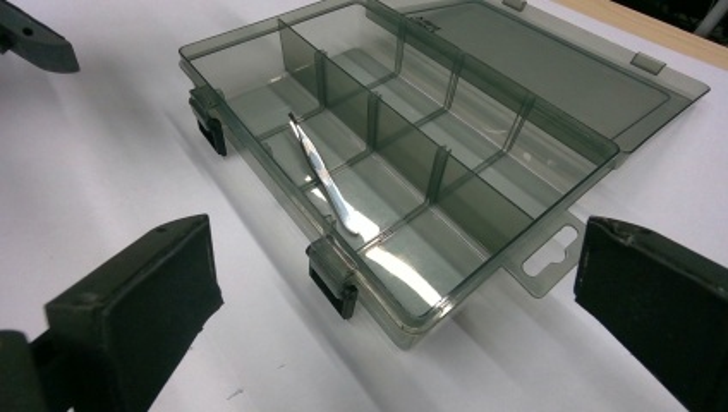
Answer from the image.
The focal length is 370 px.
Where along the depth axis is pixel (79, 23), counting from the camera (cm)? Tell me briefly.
In camera coordinates, pixel (79, 23) has a depth of 30.0 cm.
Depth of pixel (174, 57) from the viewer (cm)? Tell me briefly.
The distance from the camera to pixel (174, 57) is 27.5 cm.
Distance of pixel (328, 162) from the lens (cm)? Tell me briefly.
Relative to the camera, pixel (328, 162) sits at a depth of 21.4 cm.
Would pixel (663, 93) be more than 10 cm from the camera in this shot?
Yes.
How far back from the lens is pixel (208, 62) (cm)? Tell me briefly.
The distance from the camera to pixel (208, 62) is 22.0 cm.
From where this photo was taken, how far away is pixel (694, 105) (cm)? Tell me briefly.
Pixel (694, 105) lies at roughly 25.0 cm from the camera.
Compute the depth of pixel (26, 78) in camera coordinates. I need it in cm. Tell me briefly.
Pixel (26, 78) sits 25.5 cm from the camera.
